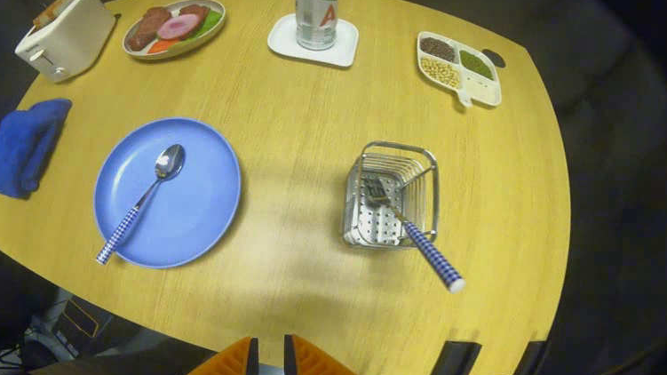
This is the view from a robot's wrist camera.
What's the as-the-crow-flies distance from the divided snack tray at (459, 69) to the blue plate at (196, 198)?
Answer:
46.9cm.
The blue plate at (196, 198) — depth?
Answer:
32.8cm.
Which has the larger distance to the camera, the divided snack tray at (459, 69) or the spoon at (143, 201)?
Answer:
The divided snack tray.
